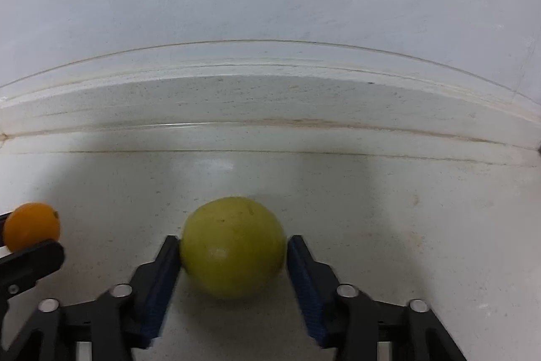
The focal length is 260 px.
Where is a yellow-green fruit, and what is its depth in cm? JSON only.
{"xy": [233, 243], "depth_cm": 9.4}
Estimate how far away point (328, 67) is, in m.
0.158
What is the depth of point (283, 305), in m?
0.116
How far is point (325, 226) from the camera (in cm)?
14.1
